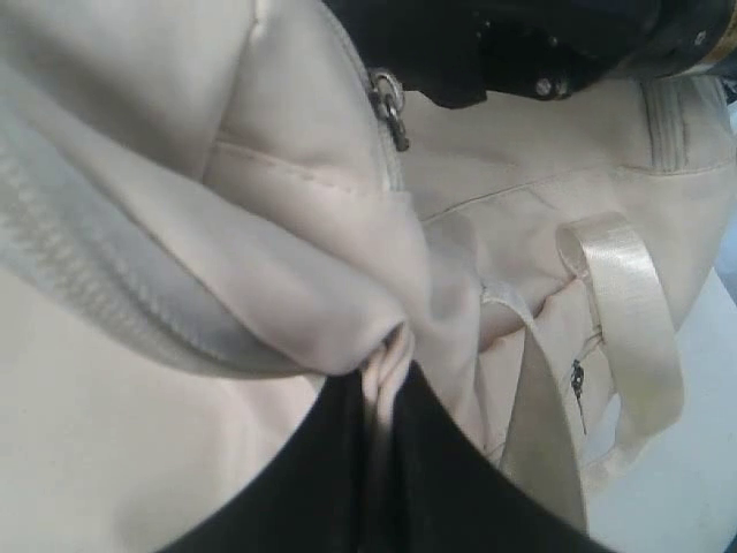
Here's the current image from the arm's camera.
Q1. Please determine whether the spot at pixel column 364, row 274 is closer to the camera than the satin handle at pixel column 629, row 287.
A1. Yes

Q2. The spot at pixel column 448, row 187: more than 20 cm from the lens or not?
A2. Yes

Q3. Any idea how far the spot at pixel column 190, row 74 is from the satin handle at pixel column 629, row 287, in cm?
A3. 25.1 cm

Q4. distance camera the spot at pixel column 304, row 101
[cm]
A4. 12.6 cm

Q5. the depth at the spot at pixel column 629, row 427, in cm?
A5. 32.7 cm

